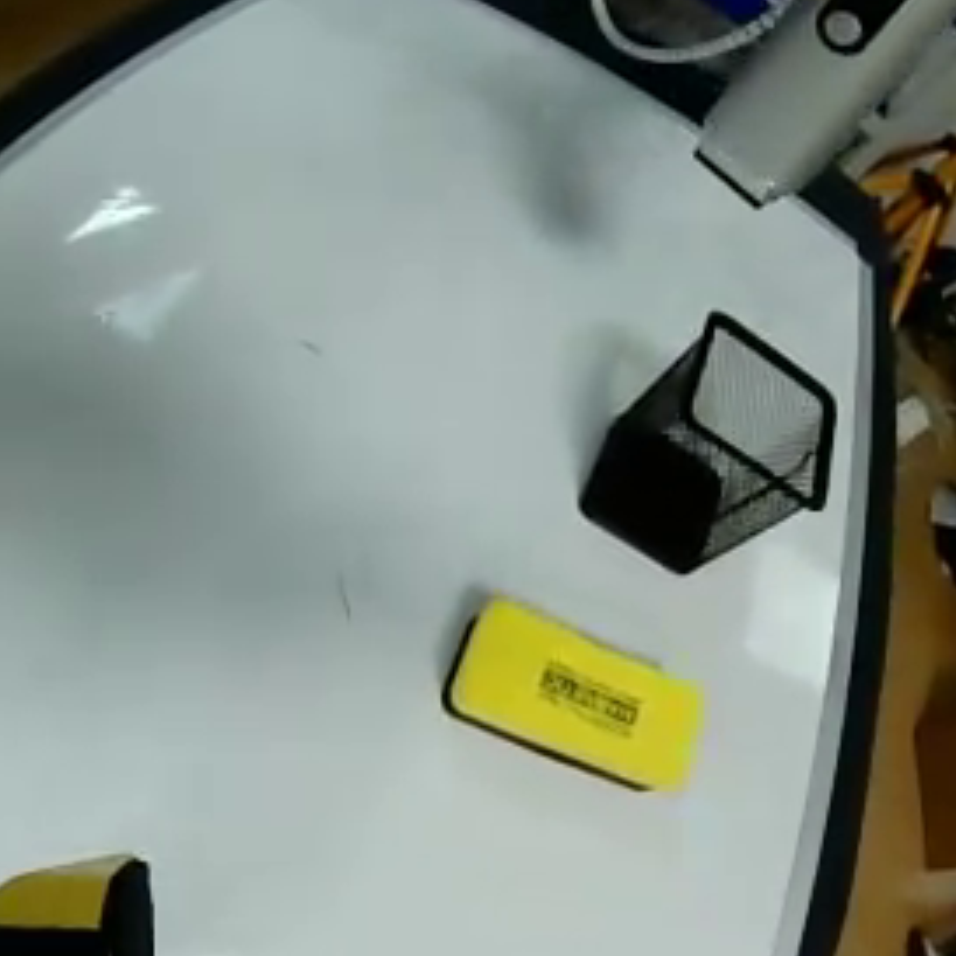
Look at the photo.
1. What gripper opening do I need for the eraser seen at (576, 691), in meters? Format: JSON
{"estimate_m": 0.052}
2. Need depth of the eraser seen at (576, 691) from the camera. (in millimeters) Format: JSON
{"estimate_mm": 303}
